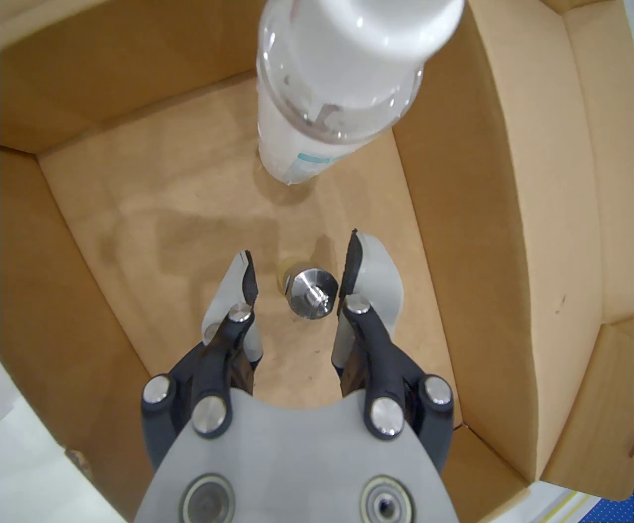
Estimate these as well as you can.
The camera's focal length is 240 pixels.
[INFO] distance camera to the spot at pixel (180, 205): 13.8 centimeters
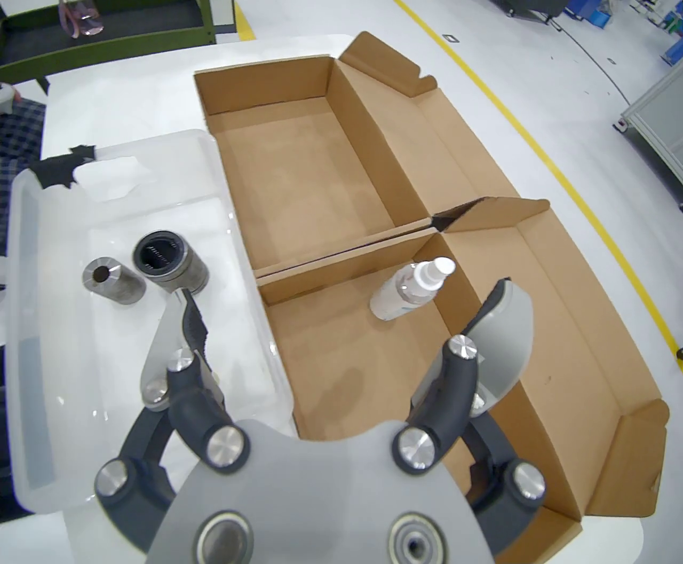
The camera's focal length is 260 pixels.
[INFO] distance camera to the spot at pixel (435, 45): 175.0 centimeters
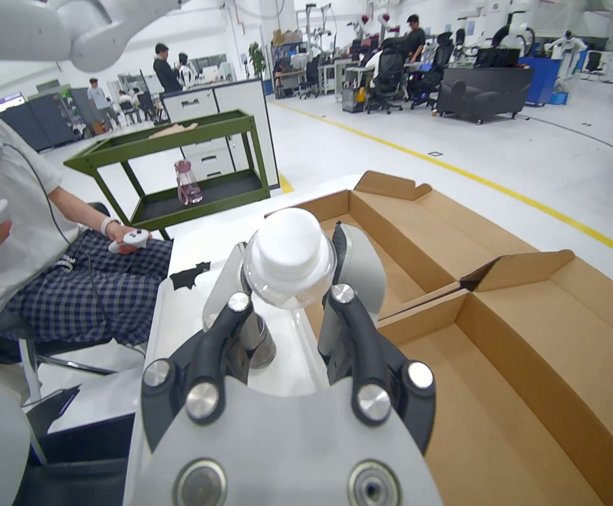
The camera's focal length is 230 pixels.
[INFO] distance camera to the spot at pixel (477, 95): 259.2 centimeters
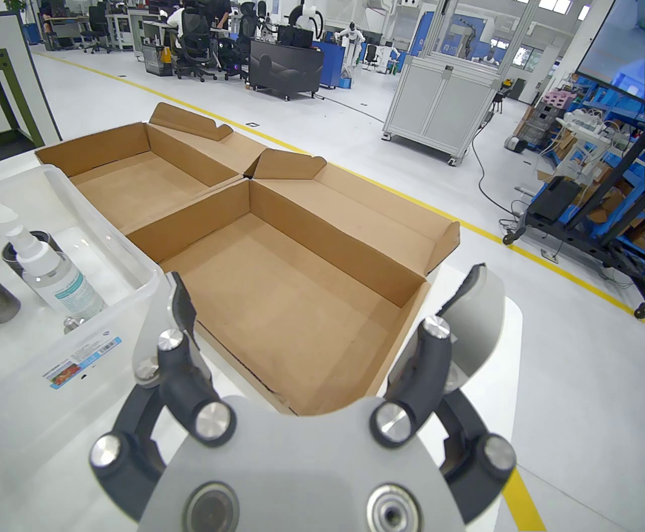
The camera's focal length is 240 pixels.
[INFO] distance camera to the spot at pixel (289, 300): 33.6 centimeters
